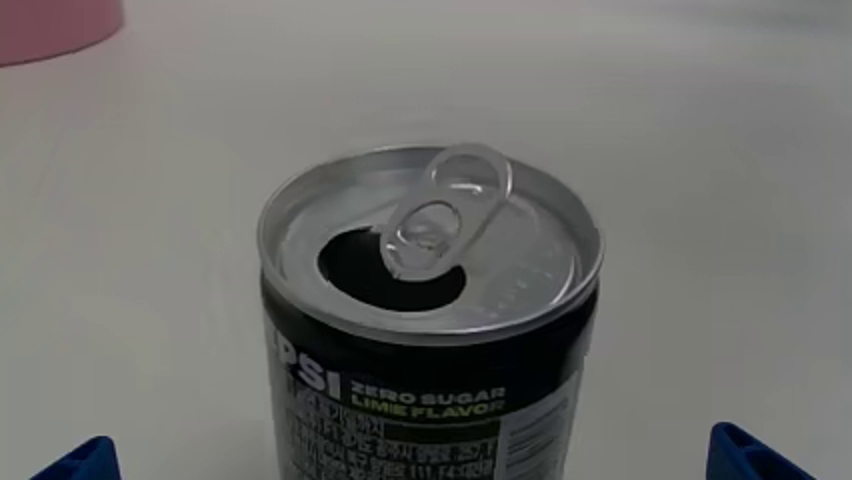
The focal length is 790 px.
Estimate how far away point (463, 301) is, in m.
0.11
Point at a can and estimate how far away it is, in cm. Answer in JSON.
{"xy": [429, 429], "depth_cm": 10.9}
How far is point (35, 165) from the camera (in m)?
0.35
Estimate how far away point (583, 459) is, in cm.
21.3
